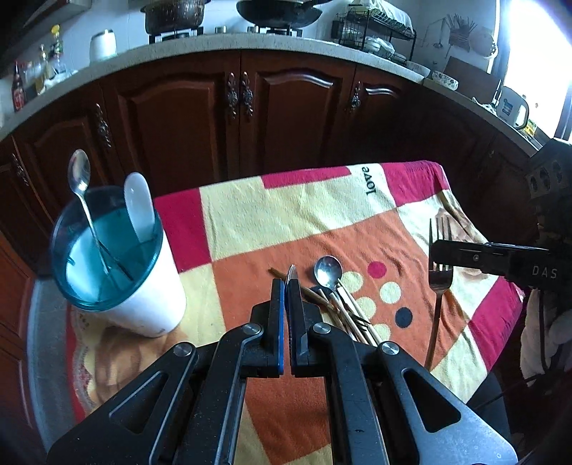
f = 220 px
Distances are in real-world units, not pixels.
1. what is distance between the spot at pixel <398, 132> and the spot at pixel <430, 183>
59.6 centimeters.
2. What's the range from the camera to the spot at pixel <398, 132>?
86.6 centimeters.
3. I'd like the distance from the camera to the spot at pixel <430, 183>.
43.4 centimeters.
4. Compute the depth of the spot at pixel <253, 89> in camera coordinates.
54.3 centimeters.
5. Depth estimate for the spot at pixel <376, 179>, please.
38.2 centimeters.
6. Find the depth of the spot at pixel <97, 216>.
16.7 centimeters.
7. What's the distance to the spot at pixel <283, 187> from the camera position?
32.7 centimeters.
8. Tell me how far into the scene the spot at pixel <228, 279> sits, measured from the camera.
26.8 centimeters.
